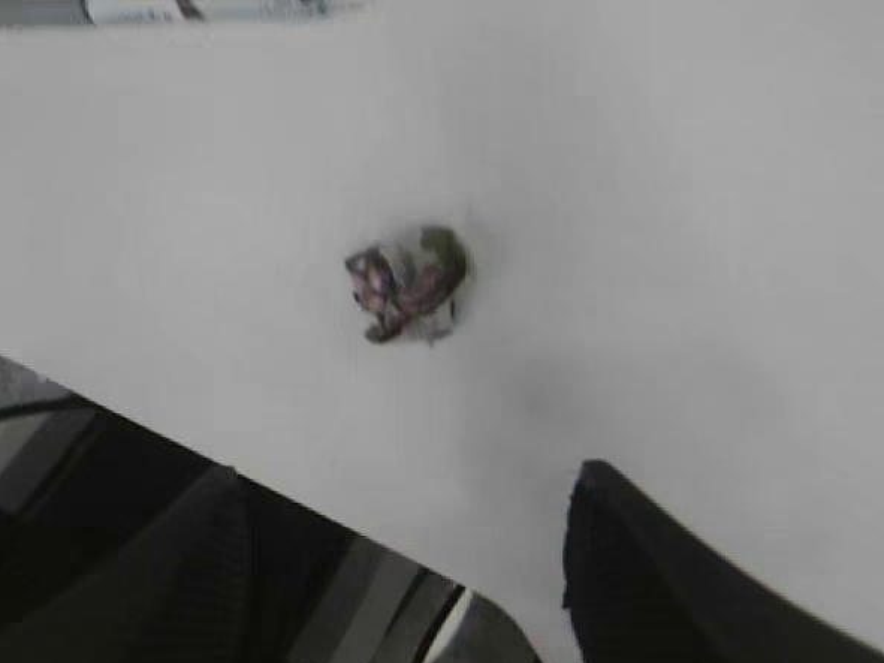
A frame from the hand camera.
The camera is separated from the crumpled paper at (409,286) by 25.7cm.
